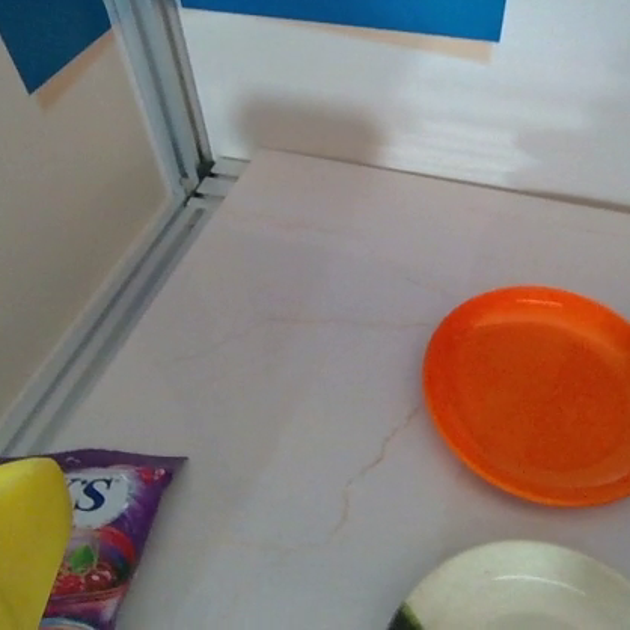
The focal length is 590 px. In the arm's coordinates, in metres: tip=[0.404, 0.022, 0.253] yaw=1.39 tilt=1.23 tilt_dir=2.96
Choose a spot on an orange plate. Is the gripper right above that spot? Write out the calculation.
Orange plate: at (549, 392)
Spot straight below the gripper: below the picture
Offset right in the picture ≈ 0.119 m
Offset up in the picture ≈ 0.163 m
Picture right, in the arm's axes = (cos(yaw), sin(yaw)) = (cos(1.39), sin(1.39)) = (0.180, 0.984)
Picture up, in the arm's axes = (-sin(yaw), cos(yaw)) = (-0.984, 0.180)
Move = offset right · picture right + offset up · picture up = 0.119 · (0.180, 0.984) + 0.163 · (-0.984, 0.180) = (-0.139, 0.146) m
New position = tip + move = (0.404, 0.022) + (-0.139, 0.146) = (0.265, 0.168) m
Distance to move = √((-0.139)² + 0.146²) = 0.202 m
Lined up (within 0.02 m)? 0.202 ≥ 0.02, so no
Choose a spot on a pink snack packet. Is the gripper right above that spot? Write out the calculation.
Pink snack packet: at (97, 525)
Spot straight below the gripper: below the picture
Offset right in the picture ≈ -0.130 m
Offset up in the picture ≈ 0.073 m
Picture right, in the arm's axes = (cos(yaw), sin(yaw)) = (cos(1.39), sin(1.39)) = (0.180, 0.984)
Picture up, in the arm's axes = (-sin(yaw), cos(yaw)) = (-0.984, 0.180)
Move = offset right · picture right + offset up · picture up = -0.130 · (0.180, 0.984) + 0.073 · (-0.984, 0.180) = (-0.095, -0.115) m
New position = tip + move = (0.404, 0.022) + (-0.095, -0.115) = (0.309, -0.093) m
Distance to move = √((-0.095)² + (-0.115)²) = 0.149 m
Lined up (within 0.02 m)? 0.149 ≥ 0.02, so no
